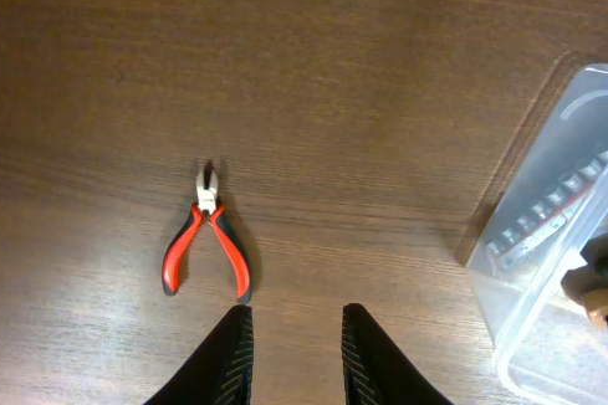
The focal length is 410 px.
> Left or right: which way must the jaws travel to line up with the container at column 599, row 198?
right
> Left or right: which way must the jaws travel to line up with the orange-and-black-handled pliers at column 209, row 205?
left
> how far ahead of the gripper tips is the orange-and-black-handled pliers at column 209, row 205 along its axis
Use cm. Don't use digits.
eighteen centimetres
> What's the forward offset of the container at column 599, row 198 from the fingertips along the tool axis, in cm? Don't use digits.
eight centimetres
